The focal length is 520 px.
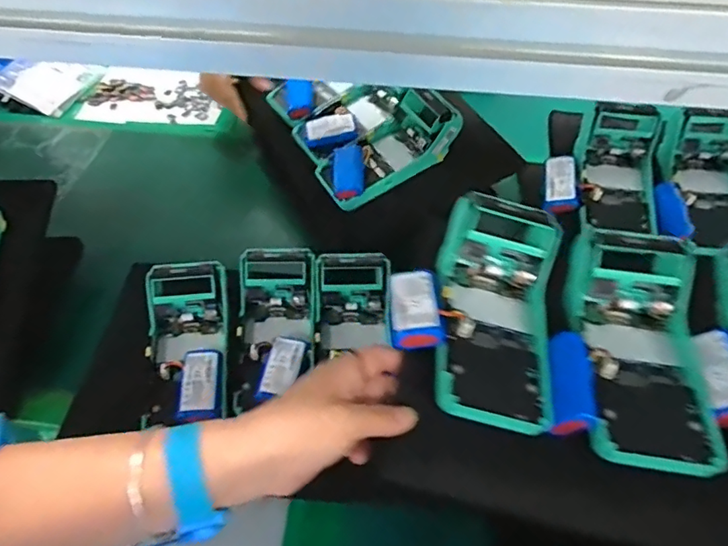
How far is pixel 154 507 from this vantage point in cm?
29.4

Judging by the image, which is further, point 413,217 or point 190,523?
point 413,217

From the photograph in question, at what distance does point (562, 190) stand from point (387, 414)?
1.291ft

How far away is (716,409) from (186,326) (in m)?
0.439

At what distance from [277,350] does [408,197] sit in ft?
1.145

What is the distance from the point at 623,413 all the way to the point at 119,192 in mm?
645

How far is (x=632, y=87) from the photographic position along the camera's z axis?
239mm

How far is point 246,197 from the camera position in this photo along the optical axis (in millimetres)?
751

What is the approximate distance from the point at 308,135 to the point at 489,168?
0.251m

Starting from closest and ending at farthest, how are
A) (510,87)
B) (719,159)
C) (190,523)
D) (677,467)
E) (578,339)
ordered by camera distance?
(510,87), (190,523), (677,467), (578,339), (719,159)

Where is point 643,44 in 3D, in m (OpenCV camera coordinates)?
(0.116, -0.095, 0.227)

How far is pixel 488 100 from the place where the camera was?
871 mm

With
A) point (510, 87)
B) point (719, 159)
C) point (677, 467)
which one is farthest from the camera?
point (719, 159)

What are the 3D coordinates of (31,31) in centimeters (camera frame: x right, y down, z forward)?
(-15.7, -11.4, 23.5)

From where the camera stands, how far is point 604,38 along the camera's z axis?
0.227 metres

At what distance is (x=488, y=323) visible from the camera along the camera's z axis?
39.7 centimetres

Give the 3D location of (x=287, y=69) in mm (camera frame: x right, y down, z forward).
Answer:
(-36, -96, 243)

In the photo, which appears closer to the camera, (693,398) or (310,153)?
(693,398)

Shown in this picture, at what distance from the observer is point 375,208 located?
0.751 m

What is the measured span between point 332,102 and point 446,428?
469mm

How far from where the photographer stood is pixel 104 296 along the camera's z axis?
0.586 meters

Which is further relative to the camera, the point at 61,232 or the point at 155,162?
the point at 155,162

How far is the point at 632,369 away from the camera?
392 mm
